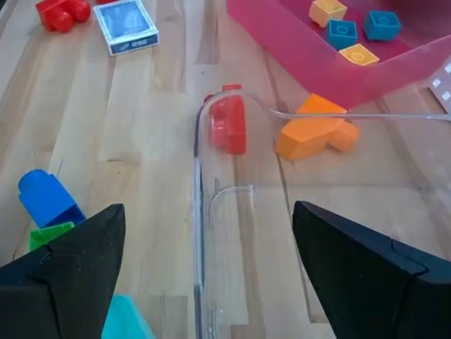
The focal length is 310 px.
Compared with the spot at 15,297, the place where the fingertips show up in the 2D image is higher.
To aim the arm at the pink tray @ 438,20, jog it 28.1 centimetres to the right and 9.4 centimetres up.
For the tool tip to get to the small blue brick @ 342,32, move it 17.7 centimetres to the right, 8.1 centimetres up and 30.7 centimetres forward.
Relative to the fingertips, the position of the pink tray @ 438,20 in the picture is higher.
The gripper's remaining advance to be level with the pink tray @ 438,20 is 29.5 centimetres.
